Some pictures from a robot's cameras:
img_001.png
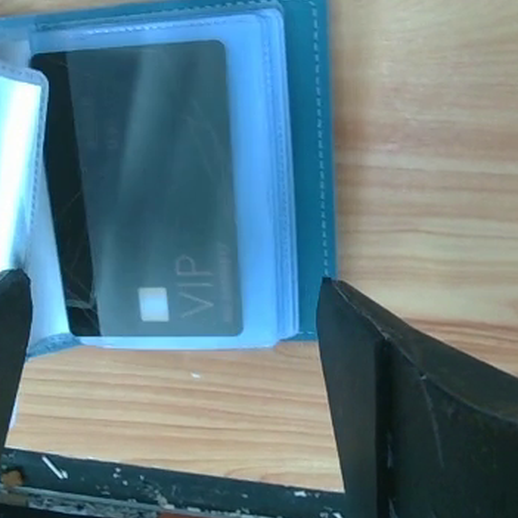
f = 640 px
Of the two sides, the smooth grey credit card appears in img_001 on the left.
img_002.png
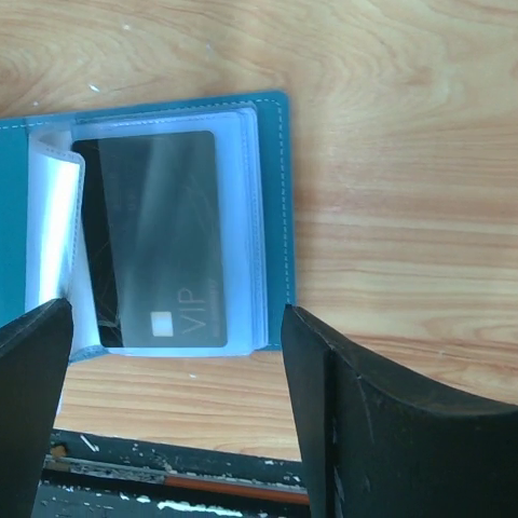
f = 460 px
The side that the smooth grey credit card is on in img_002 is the left.
